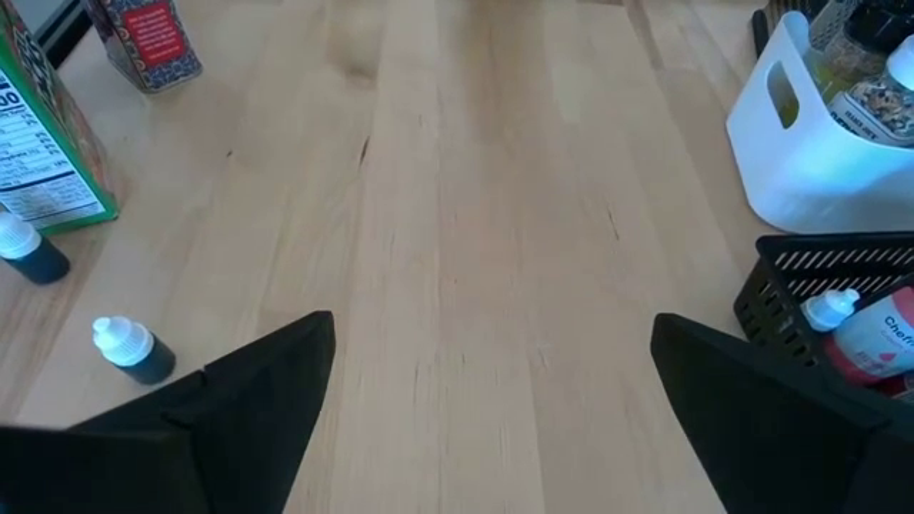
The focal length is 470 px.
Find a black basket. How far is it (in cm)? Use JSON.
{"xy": [807, 264], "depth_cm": 25.1}
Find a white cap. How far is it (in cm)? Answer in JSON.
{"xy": [124, 341], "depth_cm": 19.2}
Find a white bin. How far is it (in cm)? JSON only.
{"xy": [826, 180], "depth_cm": 26.9}
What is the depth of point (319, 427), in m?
0.214
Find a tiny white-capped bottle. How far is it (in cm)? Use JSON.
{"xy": [826, 309], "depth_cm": 23.3}
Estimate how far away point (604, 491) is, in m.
0.209
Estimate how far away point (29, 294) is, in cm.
23.9
